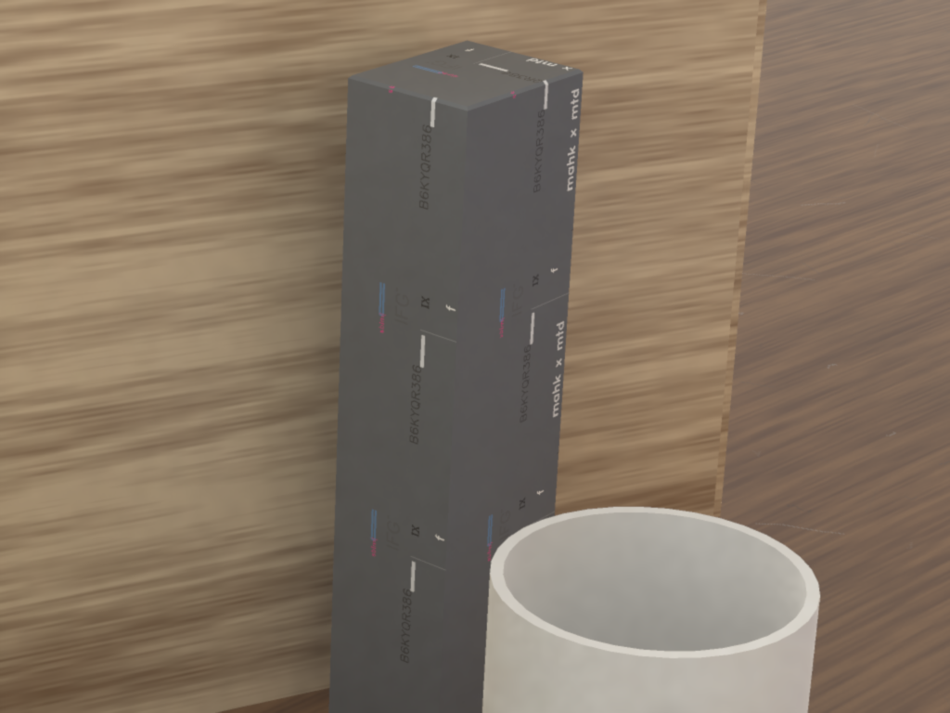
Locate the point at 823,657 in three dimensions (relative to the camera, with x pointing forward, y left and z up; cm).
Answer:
(79.3, -10.3, -8.9)

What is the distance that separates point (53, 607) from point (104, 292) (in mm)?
88

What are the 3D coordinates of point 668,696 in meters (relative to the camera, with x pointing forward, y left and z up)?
(0.587, -0.042, -0.074)

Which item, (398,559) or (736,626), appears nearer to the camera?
(736,626)

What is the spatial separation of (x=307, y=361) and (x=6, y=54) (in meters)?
0.124

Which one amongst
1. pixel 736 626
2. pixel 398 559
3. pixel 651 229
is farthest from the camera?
pixel 651 229

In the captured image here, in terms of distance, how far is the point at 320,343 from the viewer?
2.363 ft

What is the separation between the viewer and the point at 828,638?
2.641 feet

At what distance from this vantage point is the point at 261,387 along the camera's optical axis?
28.20 inches

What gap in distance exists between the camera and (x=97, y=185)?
0.672 meters

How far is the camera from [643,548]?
654mm

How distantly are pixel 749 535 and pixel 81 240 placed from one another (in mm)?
182

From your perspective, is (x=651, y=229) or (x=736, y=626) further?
(x=651, y=229)

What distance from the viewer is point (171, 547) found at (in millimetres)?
721

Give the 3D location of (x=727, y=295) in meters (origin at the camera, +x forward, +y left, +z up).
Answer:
(0.782, -0.074, 0.018)

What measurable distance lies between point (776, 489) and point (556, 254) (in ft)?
0.778

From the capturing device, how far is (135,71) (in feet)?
2.184

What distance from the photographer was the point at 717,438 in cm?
79.9

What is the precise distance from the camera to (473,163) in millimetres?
649

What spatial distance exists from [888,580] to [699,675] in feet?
0.882

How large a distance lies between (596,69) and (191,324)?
0.131 meters

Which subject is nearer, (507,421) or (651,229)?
(507,421)

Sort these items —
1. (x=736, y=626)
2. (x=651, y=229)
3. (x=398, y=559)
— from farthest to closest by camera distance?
(x=651, y=229)
(x=398, y=559)
(x=736, y=626)
